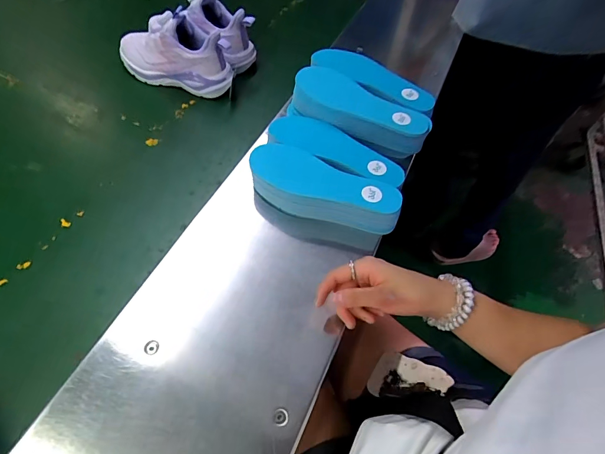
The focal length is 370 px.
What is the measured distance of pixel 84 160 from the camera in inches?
22.49

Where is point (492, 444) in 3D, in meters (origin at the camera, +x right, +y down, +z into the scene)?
(0.122, 0.140, 0.239)

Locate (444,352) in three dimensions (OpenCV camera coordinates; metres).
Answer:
(0.224, 0.199, 0.591)

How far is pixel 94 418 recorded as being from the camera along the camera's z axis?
1.183 feet

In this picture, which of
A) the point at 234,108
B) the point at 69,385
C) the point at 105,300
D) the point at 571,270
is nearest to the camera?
the point at 69,385

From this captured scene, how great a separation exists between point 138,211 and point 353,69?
38.5 cm

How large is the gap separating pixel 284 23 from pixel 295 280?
661mm

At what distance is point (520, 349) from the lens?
0.390 meters

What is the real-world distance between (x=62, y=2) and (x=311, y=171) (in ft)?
2.771

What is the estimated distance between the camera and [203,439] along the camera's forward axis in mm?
359

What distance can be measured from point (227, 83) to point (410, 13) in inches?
37.91

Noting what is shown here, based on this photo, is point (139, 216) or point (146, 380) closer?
point (146, 380)

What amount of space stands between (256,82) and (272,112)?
0.276ft

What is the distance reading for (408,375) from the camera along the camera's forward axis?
1.699ft

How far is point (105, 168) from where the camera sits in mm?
567

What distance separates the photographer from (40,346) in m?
0.429

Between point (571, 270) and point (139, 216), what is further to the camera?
point (571, 270)

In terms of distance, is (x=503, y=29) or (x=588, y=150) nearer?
(x=503, y=29)

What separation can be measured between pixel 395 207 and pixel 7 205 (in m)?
0.519

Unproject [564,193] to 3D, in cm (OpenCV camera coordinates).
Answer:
(100.7, -13.0, 143.6)

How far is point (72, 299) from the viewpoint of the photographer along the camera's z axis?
1.514ft

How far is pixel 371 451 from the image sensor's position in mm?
389

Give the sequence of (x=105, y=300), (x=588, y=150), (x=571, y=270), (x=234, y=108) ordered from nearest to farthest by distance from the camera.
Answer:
(x=105, y=300)
(x=234, y=108)
(x=571, y=270)
(x=588, y=150)
